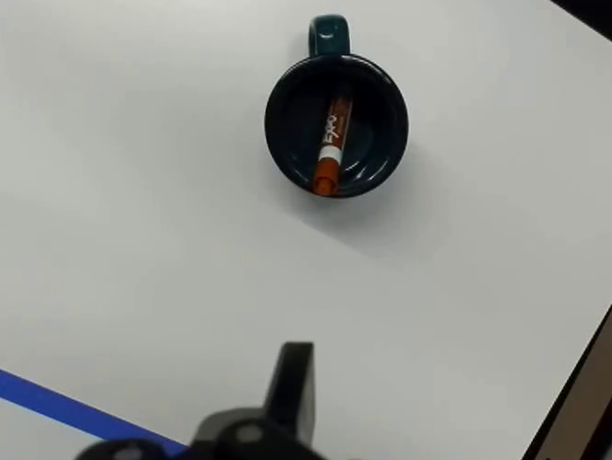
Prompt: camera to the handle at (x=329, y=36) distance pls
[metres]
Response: 0.485m.

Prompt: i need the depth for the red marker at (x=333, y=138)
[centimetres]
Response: 50.0cm.

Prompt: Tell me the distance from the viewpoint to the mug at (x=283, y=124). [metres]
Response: 0.504m.

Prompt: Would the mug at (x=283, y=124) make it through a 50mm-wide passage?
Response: No.

